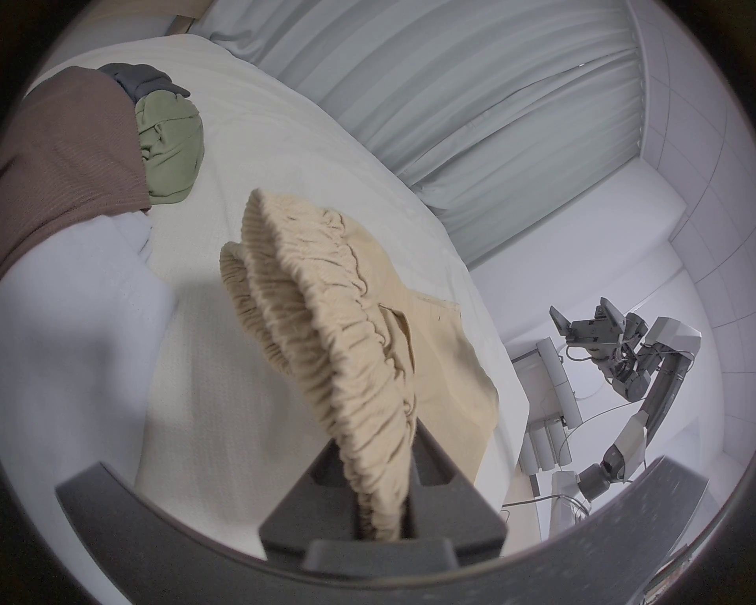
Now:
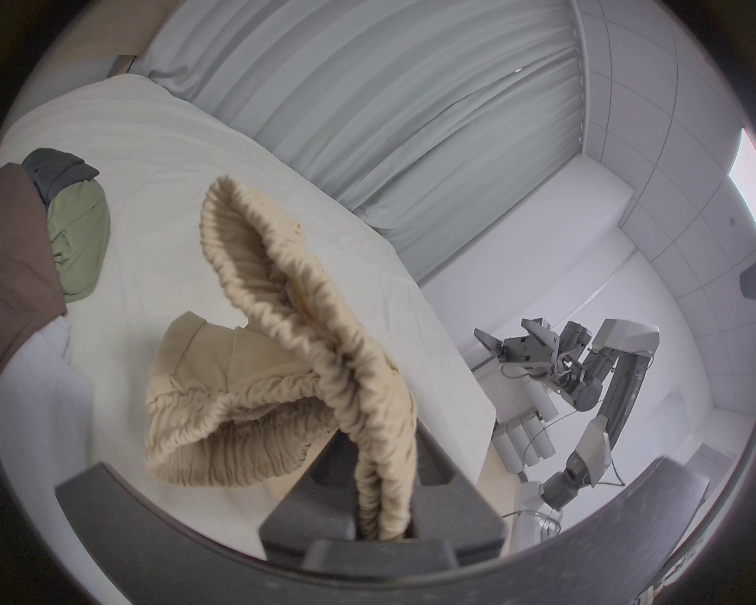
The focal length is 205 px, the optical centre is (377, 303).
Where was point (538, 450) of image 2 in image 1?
[555, 456]
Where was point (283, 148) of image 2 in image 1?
[348, 117]
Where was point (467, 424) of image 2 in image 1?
[511, 408]
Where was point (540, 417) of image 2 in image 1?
[564, 423]
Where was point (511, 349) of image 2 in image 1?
[579, 331]
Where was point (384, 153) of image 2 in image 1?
[447, 131]
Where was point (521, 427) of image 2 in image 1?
[544, 430]
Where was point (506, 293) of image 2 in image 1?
[552, 290]
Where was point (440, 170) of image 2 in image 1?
[501, 155]
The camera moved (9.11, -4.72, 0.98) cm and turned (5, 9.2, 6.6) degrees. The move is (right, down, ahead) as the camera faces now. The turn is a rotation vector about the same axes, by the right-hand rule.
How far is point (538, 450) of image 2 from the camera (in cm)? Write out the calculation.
In image 1: (555, 456)
Lens distortion: too large to triangulate
Estimated depth ≈ 154.0 cm
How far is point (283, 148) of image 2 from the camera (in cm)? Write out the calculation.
In image 1: (348, 117)
Lens distortion: too large to triangulate
Estimated depth ≈ 81.7 cm
